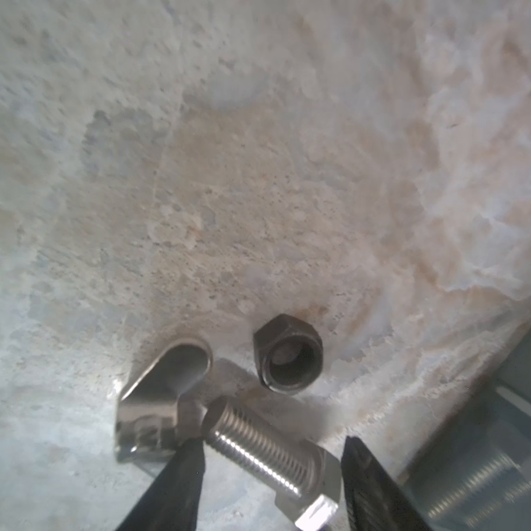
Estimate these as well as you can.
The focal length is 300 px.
Input: What left-right and up-down translation of the end effector aligns it with the hex nut at (x=286, y=341), leaving depth alone? Roughly is fine.
Output: The in-plane displacement between the gripper axis and the hex nut at (x=286, y=341) amounts to 5 millimeters to the right and 30 millimeters up.
Input: What left-right and up-down translation of the end effector aligns it with the hex bolt at (x=298, y=469), leaving depth alone? Roughly is fine.
Output: The in-plane displacement between the gripper axis and the hex bolt at (x=298, y=469) amounts to 9 millimeters to the right and 12 millimeters down.
Input: How far is the hex nut at (x=286, y=341) beyond where the jaws currently end, along the gripper axis? Roughly is fine.
Output: The forward distance from the fingertips along the tool axis to the hex nut at (x=286, y=341) is 13 millimeters.
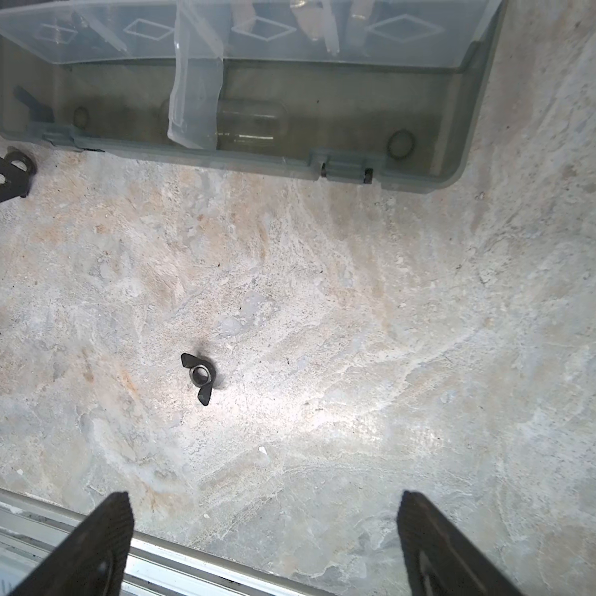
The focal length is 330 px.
Input: What left-right and up-down translation of the end effector aligns it with the grey organizer box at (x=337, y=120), leaving depth alone? Roughly is fine.
Output: The in-plane displacement between the gripper axis and the grey organizer box amounts to 49 millimeters to the right and 98 millimeters up.
Input: How far is the grey organizer box beyond where the jaws currently end, along the gripper axis? Roughly is fine.
Output: The forward distance from the fingertips along the tool axis to the grey organizer box is 176 millimeters.
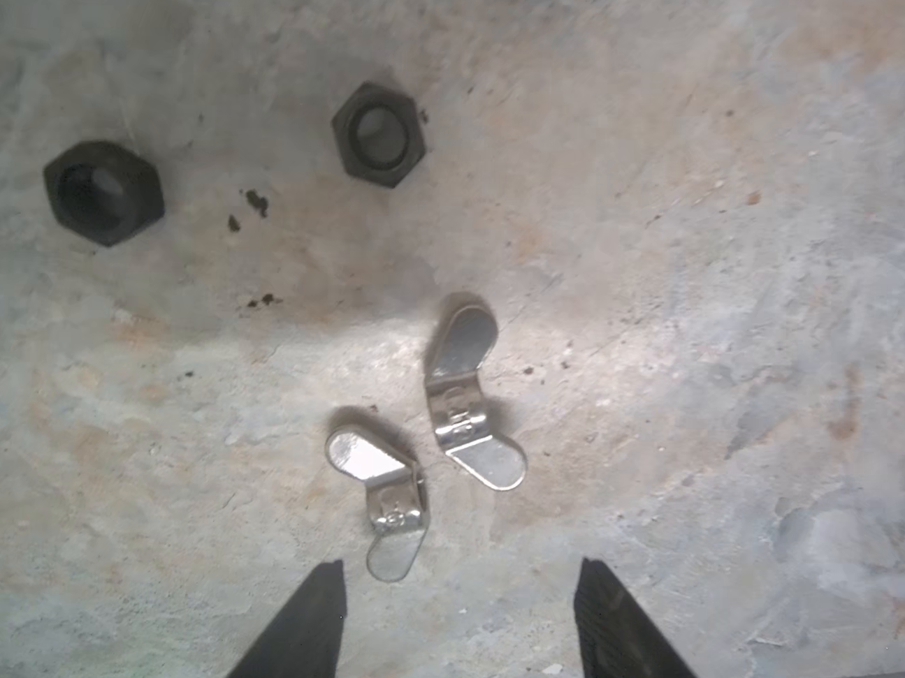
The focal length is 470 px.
Input: What left-right and up-down translation of the end effector aligns it with the black hex nut at (x=104, y=192), leaving depth alone? Roughly is fine.
Output: The in-plane displacement between the gripper axis and the black hex nut at (x=104, y=192) amounts to 86 millimeters to the left and 62 millimeters up.
Input: How far is the black six-sided nut at (x=379, y=137) beyond where the jaws currently end, along the gripper axis? Roughly is fine.
Output: The forward distance from the fingertips along the tool axis to the black six-sided nut at (x=379, y=137) is 63 millimeters.
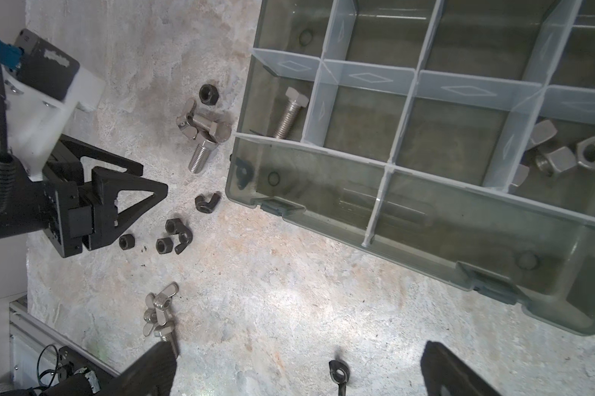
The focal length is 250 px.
Input: What left-right and up-down translation of the end effector aligns it with the smoky grey organizer box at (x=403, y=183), leaving depth alone? Roughly is fine.
Output: The in-plane displacement between the gripper axis and the smoky grey organizer box amounts to 102 millimeters to the right and 3 millimeters up.
Input: How far is the smoky grey organizer box beyond where the jaws currently end, along the gripper axis? Roughly is fine.
Output: The forward distance from the fingertips along the tool axis to the smoky grey organizer box is 159 millimeters.
